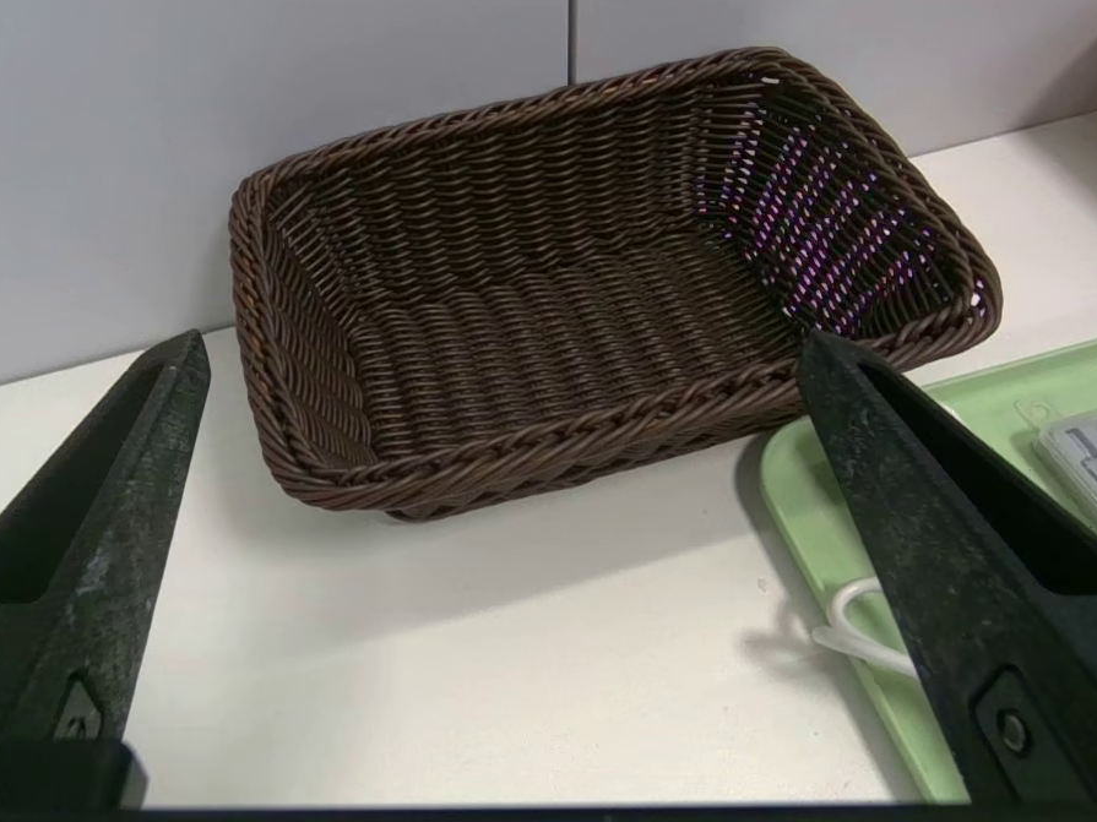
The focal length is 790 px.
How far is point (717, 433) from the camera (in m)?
0.372
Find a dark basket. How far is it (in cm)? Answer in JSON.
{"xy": [516, 442], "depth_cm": 28.7}
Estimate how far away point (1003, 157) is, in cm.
48.0
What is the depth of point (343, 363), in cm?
42.3
